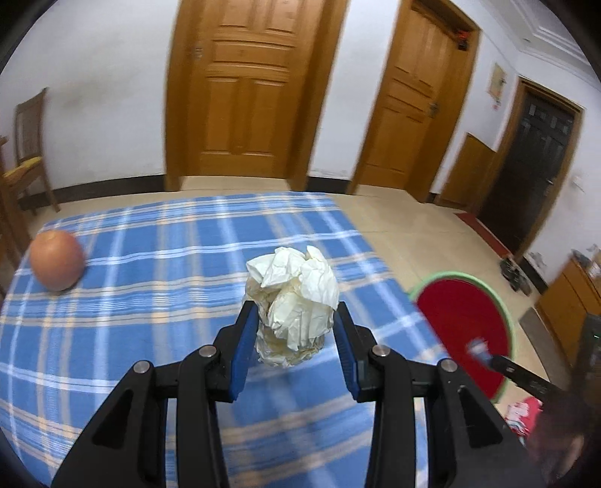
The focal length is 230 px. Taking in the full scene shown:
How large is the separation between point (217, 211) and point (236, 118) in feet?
4.503

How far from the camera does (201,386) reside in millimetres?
56

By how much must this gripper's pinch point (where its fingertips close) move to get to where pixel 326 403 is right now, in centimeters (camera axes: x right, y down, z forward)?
(2.4, 8.8, 2.1)

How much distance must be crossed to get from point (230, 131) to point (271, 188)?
51.2 cm

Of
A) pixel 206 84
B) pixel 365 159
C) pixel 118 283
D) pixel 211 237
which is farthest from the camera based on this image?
pixel 365 159

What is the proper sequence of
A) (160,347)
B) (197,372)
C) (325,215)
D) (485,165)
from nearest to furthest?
(197,372), (160,347), (325,215), (485,165)

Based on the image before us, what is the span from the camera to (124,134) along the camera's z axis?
3.207 ft

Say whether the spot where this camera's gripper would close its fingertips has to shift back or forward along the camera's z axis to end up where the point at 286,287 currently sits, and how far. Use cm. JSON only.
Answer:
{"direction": "back", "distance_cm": 3.4}

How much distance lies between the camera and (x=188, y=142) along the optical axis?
1354mm

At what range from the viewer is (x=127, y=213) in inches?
10.78

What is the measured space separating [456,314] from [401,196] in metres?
1.893

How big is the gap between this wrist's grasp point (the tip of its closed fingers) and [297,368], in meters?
0.077

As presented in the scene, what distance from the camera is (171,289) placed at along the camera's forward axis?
0.665 ft

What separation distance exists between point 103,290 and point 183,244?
0.113m

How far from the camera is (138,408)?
42 mm

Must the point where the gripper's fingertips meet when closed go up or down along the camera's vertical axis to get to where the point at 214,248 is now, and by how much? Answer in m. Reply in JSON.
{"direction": "up", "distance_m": 0.035}

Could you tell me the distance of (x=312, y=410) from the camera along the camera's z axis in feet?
0.478

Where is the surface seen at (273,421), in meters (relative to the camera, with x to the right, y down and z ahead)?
(-0.018, 0.128, 0.135)

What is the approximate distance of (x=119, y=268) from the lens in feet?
0.665

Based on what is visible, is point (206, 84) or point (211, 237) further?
point (206, 84)

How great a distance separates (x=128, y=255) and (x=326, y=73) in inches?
56.78

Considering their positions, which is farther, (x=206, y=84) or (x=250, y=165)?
(x=250, y=165)

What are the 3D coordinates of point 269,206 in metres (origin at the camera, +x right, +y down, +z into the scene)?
(-0.042, -0.064, 0.344)

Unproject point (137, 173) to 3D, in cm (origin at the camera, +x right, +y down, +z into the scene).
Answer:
(-104.0, -48.9, 117.5)

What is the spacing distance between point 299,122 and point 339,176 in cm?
49.3

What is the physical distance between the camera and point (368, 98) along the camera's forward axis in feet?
4.154

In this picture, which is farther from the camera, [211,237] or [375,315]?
[211,237]
